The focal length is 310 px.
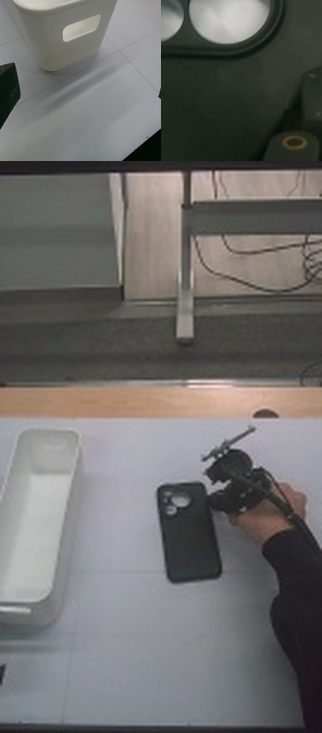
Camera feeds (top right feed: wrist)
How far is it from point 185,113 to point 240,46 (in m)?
0.03

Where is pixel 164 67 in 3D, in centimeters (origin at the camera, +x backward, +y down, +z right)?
(-10.6, -0.4, -2.4)

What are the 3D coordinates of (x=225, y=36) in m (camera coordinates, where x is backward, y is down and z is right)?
(-0.114, -0.016, -0.005)

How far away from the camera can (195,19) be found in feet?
0.40

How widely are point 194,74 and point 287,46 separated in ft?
0.10

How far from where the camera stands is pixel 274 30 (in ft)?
0.33

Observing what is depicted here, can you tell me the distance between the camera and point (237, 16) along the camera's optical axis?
123 mm

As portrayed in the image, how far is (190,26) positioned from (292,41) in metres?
0.03

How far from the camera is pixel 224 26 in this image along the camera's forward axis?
122 mm

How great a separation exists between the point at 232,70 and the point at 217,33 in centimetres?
2.2

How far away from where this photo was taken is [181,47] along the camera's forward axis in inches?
4.11

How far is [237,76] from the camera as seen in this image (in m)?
0.10

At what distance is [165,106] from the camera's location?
4.08 inches

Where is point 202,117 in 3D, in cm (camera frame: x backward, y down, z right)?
(-10.0, 1.2, -1.1)

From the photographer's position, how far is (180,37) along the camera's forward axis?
10.5 centimetres

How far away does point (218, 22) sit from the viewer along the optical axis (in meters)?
0.12
